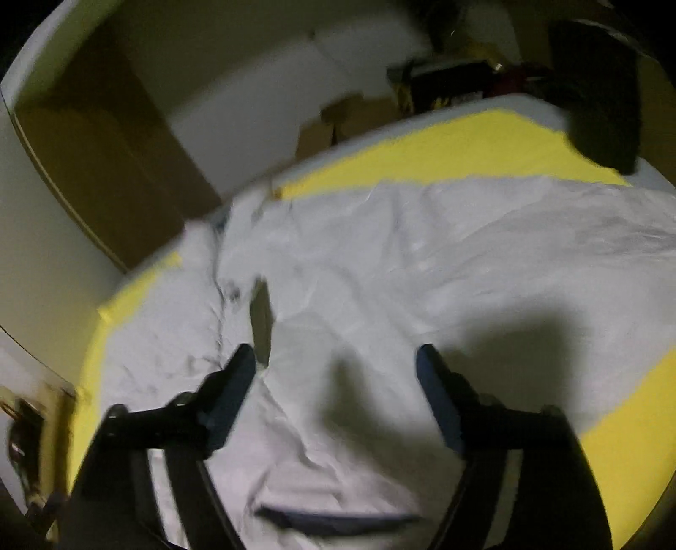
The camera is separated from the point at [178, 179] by 133.7 cm.
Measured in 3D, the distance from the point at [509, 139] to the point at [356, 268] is 33.6 cm.
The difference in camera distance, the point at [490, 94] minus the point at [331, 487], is 88.2 cm.
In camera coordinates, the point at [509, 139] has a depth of 29.5 cm.
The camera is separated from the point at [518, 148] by 27.4 cm.
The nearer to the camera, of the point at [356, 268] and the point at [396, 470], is the point at [396, 470].
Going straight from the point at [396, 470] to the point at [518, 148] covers 41.2 cm.
